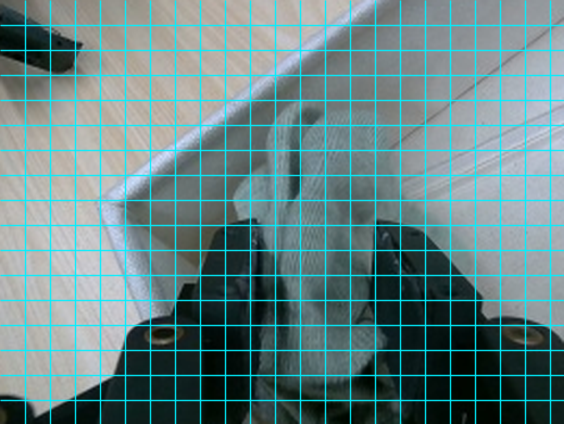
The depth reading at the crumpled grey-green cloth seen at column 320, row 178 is 9.5 centimeters.
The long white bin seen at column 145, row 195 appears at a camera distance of 11.4 centimeters.
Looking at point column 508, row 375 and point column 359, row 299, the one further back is point column 359, row 299.
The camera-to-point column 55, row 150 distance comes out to 24.4 centimeters.
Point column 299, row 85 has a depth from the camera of 12.0 centimeters.
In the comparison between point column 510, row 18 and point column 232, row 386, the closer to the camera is point column 232, row 386.
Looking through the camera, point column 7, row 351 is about 20.9 centimeters away.
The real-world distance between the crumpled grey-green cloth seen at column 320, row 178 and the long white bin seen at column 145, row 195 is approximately 4.5 centimeters.
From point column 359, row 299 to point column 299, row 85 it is 5.7 centimeters.
